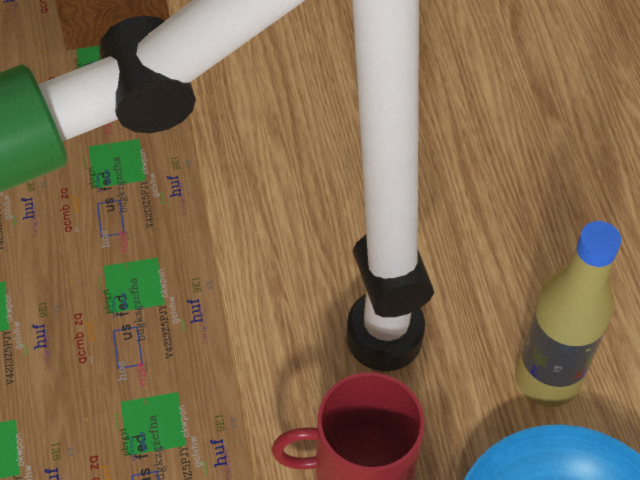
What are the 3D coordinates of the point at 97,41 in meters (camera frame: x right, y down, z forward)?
(-0.433, -0.386, 2.463)

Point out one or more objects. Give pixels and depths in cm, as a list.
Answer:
- bottle (569,320): 99.9 cm

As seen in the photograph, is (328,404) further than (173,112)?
Yes

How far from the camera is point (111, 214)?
7.438 ft

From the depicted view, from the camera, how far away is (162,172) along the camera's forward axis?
2318 millimetres

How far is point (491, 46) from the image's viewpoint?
134.4 cm

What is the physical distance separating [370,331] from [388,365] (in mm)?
36

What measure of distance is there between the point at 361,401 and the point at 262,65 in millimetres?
425

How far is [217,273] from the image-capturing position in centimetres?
119.0

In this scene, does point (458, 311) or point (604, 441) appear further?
point (458, 311)

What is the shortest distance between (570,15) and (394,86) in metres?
0.622

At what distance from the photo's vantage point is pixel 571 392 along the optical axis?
110.4 centimetres

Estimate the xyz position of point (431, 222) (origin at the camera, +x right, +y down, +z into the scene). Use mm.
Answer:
(108, -17, 1223)

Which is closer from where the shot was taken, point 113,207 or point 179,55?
point 179,55

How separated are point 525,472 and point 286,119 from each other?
438 mm

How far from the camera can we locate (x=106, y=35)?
839mm

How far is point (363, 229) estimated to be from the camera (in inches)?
47.92

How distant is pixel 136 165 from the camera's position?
2.326 meters
